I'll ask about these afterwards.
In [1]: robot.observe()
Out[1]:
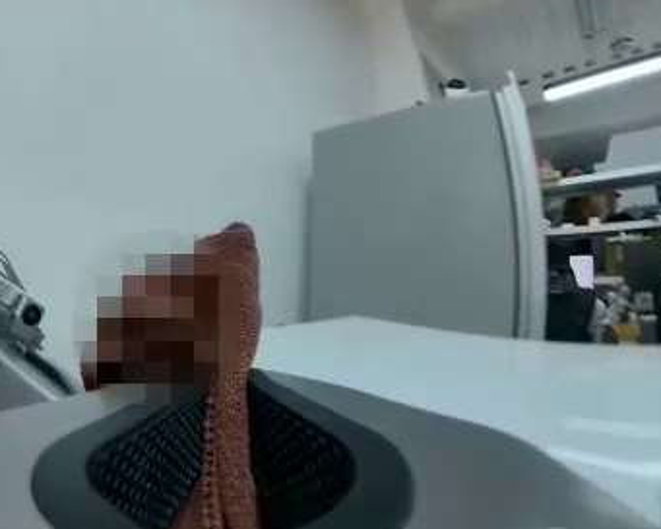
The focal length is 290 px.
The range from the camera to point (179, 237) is 0.652m.
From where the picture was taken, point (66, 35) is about 0.385m away.
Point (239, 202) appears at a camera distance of 0.785m.
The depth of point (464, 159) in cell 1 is 0.651m.
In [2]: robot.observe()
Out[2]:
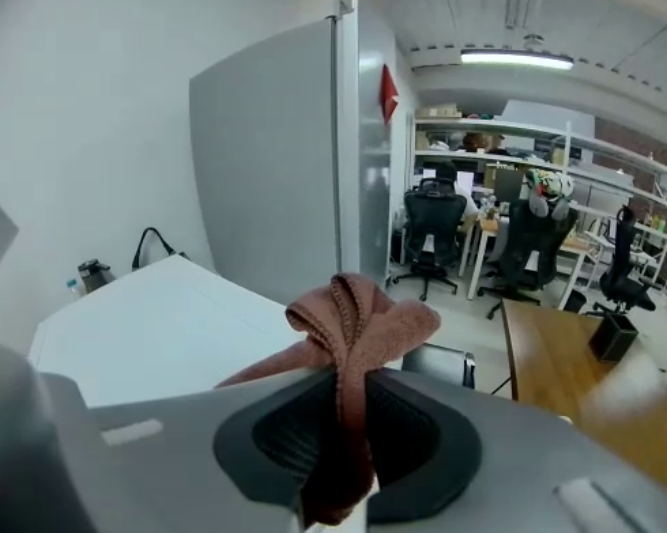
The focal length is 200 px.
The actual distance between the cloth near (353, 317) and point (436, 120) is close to 3.080m.
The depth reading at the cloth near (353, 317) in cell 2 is 0.106m.
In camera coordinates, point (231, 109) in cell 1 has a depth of 0.760m.
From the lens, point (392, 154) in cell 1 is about 0.730m away.
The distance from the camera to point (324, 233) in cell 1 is 0.818m.
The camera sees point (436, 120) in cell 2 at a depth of 2.125m.
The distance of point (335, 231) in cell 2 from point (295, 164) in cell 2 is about 0.182m.
